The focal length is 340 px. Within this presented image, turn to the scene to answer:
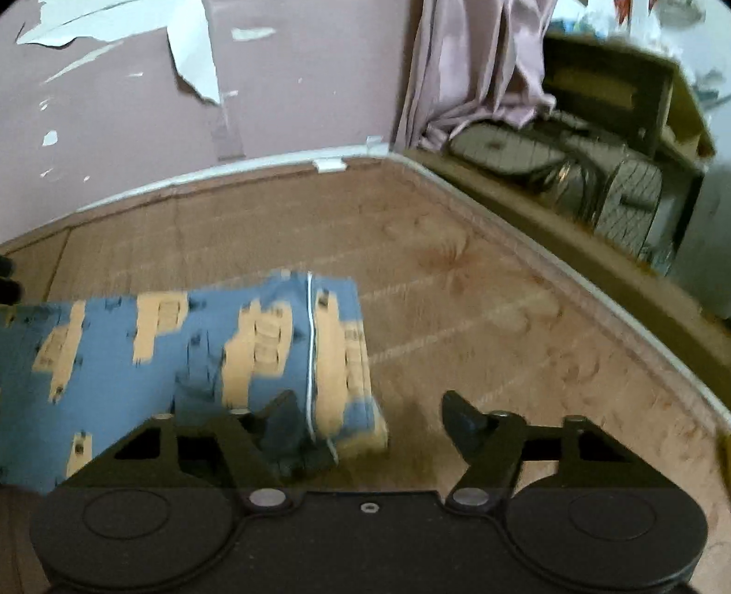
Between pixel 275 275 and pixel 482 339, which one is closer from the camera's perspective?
pixel 482 339

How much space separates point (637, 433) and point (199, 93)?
0.608 metres

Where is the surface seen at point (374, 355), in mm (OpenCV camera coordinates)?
(5, 36, 217)

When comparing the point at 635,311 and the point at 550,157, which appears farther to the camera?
the point at 550,157

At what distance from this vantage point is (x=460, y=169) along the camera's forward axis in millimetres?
475

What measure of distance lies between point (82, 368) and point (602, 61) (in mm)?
826

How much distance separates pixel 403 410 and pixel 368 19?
0.575 meters

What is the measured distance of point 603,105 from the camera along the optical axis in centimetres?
45.6

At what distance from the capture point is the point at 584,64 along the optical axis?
459mm

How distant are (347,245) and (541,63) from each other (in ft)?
1.757

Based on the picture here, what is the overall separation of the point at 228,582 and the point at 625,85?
0.736 meters

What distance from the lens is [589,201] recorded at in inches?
14.86

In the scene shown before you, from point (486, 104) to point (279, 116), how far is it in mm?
344

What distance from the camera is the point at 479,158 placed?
1.531 ft

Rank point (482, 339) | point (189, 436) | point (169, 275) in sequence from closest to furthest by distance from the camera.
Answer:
1. point (189, 436)
2. point (482, 339)
3. point (169, 275)

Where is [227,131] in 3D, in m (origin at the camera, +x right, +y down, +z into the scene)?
(-0.206, -0.249, 0.450)

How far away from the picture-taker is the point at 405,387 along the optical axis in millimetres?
198

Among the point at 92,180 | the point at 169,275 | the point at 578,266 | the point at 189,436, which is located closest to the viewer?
the point at 189,436

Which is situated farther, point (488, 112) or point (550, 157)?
point (488, 112)

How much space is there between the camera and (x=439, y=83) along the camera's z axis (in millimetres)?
482

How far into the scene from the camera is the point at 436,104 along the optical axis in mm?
512

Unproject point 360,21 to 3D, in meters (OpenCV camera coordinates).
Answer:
(-0.010, -0.448, 0.433)

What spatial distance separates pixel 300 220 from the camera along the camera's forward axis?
1.149 feet
